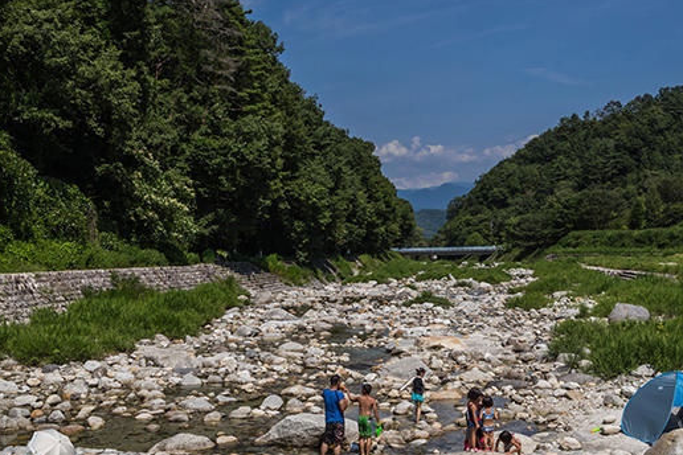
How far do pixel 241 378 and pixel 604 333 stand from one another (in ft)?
31.6

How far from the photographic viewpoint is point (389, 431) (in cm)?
1157

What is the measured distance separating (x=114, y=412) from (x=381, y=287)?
32.2 m

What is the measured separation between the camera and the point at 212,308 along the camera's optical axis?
27.1 meters

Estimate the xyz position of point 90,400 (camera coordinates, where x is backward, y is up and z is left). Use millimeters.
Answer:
(-14418, -3611, 5134)

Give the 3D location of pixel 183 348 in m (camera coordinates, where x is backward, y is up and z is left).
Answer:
(-20.16, -3.60, 4.58)

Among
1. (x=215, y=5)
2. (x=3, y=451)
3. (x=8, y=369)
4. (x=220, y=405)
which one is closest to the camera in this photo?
(x=3, y=451)

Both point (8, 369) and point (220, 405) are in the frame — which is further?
point (8, 369)

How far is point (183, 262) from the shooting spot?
118ft

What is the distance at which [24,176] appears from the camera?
27886 mm

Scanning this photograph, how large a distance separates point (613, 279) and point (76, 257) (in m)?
27.9

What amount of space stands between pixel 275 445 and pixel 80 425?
385 cm

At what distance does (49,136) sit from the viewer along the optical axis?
29.8m

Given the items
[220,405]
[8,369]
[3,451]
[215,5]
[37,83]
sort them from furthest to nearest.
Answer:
[215,5]
[37,83]
[8,369]
[220,405]
[3,451]

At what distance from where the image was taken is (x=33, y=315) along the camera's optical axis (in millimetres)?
20591

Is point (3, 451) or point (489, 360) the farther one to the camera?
point (489, 360)

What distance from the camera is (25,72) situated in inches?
1132

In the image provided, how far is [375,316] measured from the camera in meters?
28.9

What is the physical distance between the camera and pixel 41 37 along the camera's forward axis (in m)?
27.9

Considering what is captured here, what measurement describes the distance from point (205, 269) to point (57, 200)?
339 inches

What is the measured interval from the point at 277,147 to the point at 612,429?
34556 millimetres

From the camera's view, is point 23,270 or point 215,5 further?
point 215,5

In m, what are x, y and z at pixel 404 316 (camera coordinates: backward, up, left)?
(-28.20, -3.88, -2.77)
